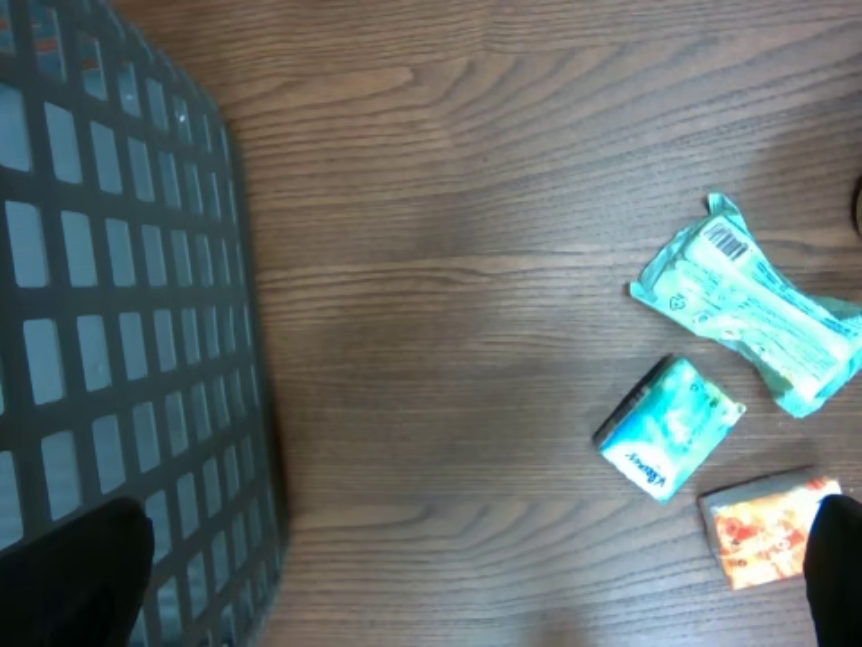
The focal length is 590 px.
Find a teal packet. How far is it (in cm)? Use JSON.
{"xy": [809, 338], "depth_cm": 31.9}
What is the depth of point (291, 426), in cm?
39.7
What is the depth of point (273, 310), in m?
0.392
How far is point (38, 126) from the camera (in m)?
0.182
